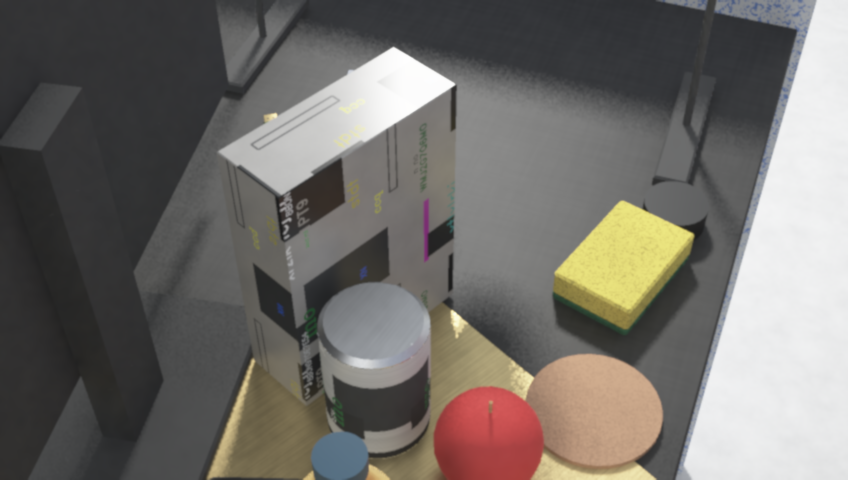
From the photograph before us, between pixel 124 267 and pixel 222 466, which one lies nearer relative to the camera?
pixel 124 267

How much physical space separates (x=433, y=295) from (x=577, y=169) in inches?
8.32

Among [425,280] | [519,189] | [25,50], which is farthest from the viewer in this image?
[519,189]

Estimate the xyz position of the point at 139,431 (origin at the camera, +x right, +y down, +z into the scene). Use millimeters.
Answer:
(-200, 135, 792)

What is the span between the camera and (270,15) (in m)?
1.154

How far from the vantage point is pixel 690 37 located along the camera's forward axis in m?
1.143

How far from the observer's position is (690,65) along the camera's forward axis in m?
1.110

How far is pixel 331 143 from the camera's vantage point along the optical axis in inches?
27.82

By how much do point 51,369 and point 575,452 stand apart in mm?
356

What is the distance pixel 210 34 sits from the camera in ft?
2.964

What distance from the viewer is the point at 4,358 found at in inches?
25.24

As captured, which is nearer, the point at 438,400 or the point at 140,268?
the point at 438,400

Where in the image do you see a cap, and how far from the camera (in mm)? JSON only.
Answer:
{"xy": [678, 205], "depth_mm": 939}

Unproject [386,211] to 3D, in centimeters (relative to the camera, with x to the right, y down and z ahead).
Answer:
(-2.5, -1.9, 76.5)

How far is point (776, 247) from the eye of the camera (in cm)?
207.9

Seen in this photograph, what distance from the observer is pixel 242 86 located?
3.524ft

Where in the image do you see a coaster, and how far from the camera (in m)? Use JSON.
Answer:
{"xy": [595, 411], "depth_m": 0.812}

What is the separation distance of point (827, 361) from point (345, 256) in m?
1.364

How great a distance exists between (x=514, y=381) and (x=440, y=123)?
0.208 metres
